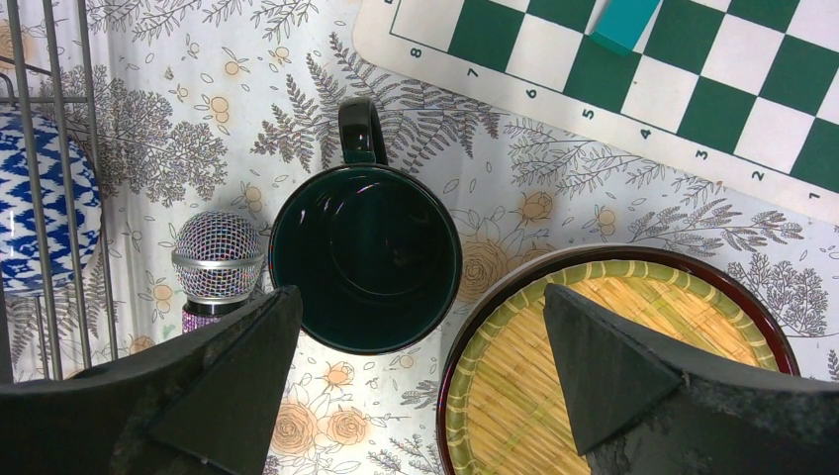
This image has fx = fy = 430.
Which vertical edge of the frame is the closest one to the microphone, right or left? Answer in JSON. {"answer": "left"}
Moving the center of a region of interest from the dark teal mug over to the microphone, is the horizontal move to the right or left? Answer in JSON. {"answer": "left"}
